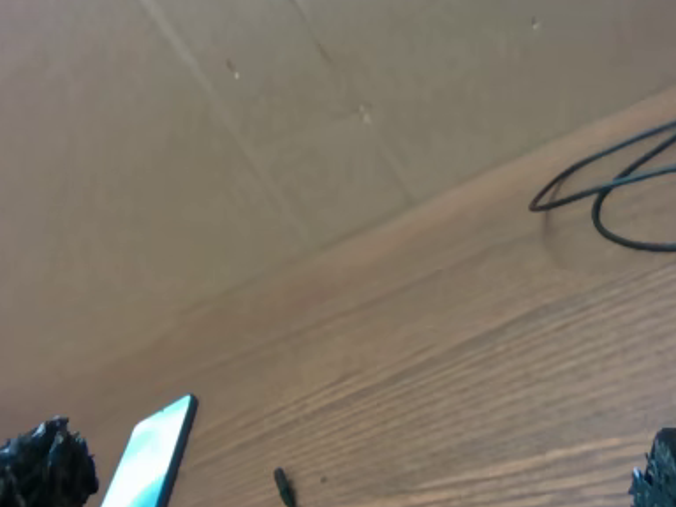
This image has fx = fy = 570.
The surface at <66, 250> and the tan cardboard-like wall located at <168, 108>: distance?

roughly 0.280 metres

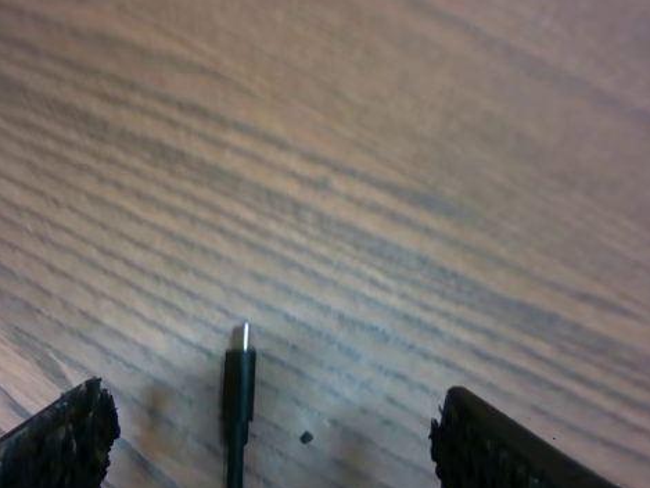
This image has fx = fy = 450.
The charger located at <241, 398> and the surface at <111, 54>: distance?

roughly 0.143 metres

